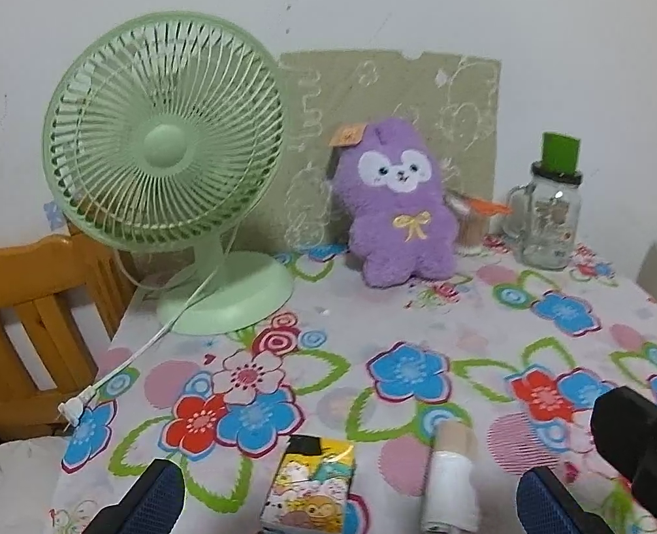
Looking at the spot at x=96, y=274 and the spot at x=149, y=163, the camera sits closer to the spot at x=149, y=163.
Looking at the spot at x=384, y=156 and the spot at x=64, y=164, the camera sits closer to the spot at x=64, y=164.
Looking at the spot at x=462, y=172 and the spot at x=448, y=225, the camera sits closer to the spot at x=448, y=225.
Looking through the camera, the spot at x=233, y=455 is about 0.276 metres away.
